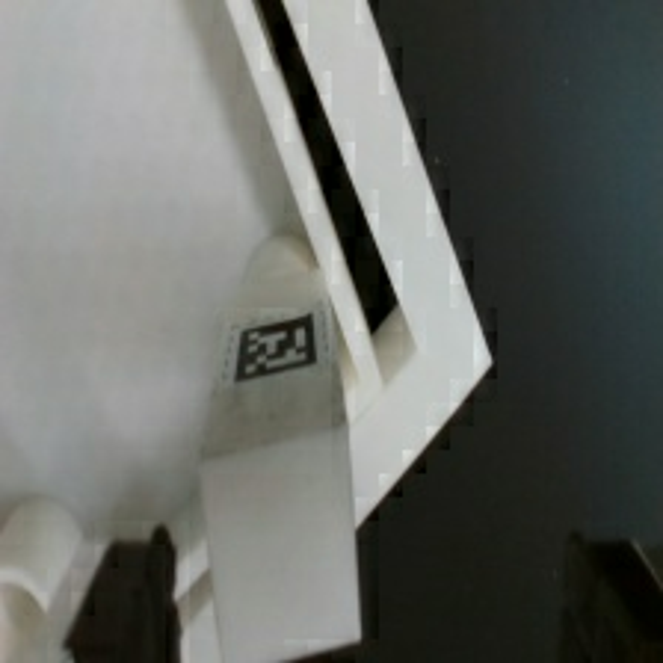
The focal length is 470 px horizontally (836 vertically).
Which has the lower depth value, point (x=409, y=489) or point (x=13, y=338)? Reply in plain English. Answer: Pretty sure it's point (x=13, y=338).
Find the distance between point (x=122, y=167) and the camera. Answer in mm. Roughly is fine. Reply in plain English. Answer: Close to 163 mm.
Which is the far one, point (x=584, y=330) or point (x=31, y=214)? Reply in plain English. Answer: Point (x=584, y=330) is the farther one.
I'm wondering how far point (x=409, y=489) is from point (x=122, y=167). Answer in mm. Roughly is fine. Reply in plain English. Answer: Close to 134 mm.
